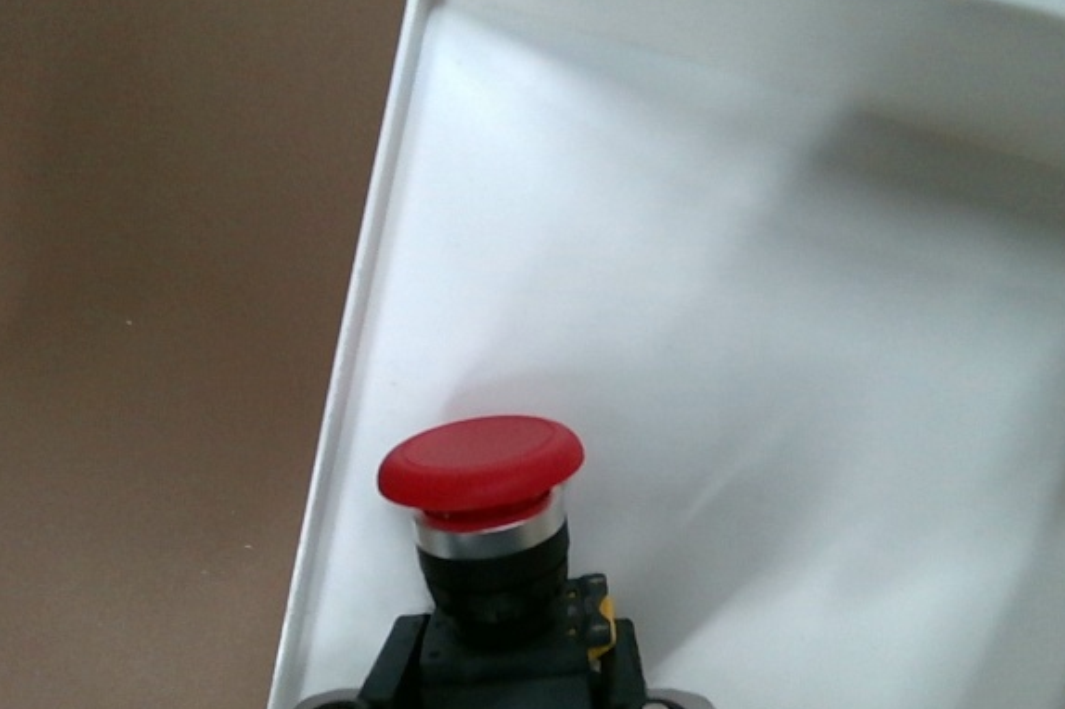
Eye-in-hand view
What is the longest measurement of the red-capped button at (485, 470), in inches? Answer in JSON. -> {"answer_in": 1.5}
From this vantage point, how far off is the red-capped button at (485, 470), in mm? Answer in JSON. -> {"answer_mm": 129}
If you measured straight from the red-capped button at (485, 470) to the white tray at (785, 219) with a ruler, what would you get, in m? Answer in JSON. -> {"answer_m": 0.080}
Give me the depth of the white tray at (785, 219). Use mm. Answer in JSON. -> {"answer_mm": 147}
